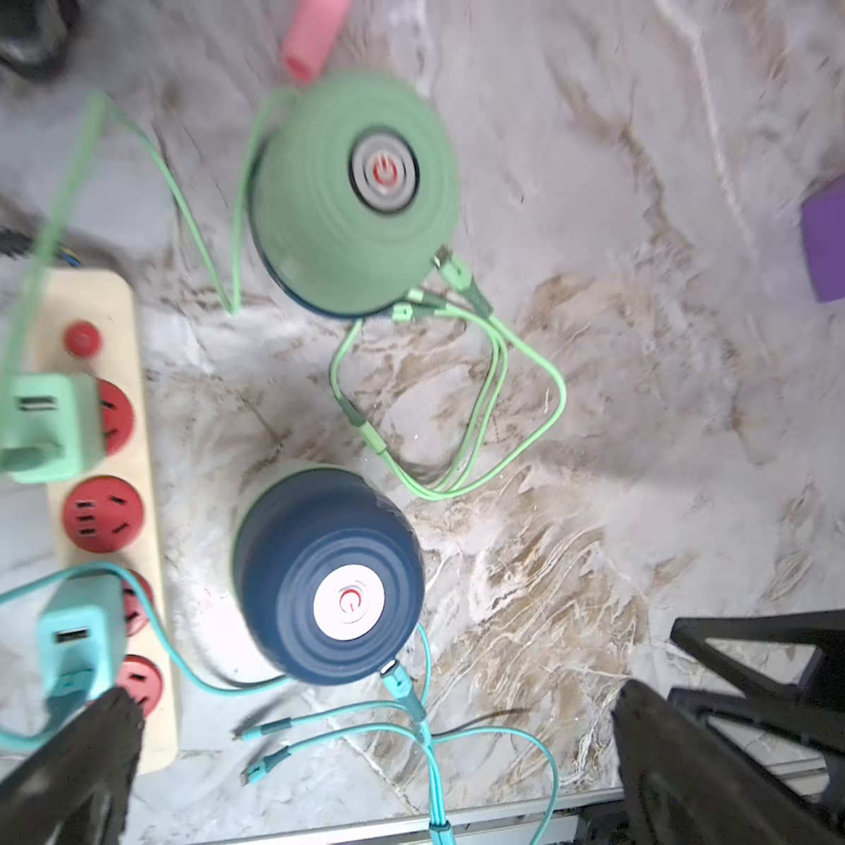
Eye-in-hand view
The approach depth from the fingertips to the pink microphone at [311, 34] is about 25.8 cm.
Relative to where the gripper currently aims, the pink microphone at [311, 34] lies 3.4 cm to the left and 15.5 cm up.
